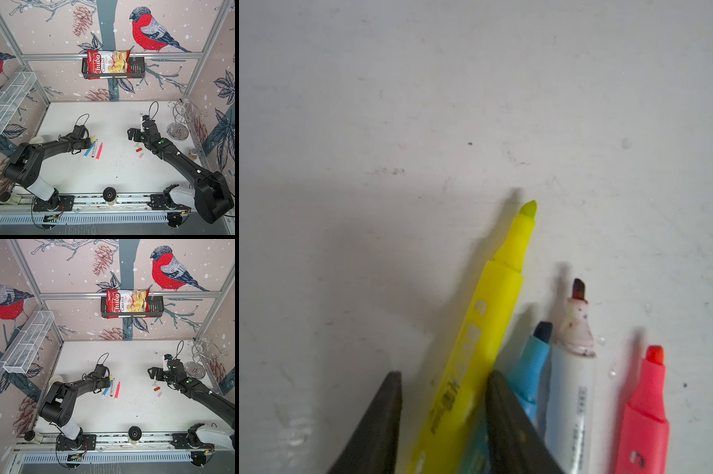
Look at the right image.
Q1. Tell me how far into the scene the pink pen at [648, 410] sits, measured from the camera. I need it in cm.
A1. 12 centimeters.

Q2. Tell me how far into the scene the yellow pen at [500, 287] sits, measured from the camera. I need it in cm.
A2. 9 centimeters.

Q3. Tell me how far into the scene the surface at [296, 427] sits, measured from the camera. I need it in cm.
A3. 9 centimeters.

Q4. Tell me how far into the scene the white-bodied pen at [572, 390] sits, measured from the camera. I need it in cm.
A4. 10 centimeters.

Q5. Tell me how far into the scene the blue pen at [532, 366] sits, measured from the camera. I need it in cm.
A5. 10 centimeters.

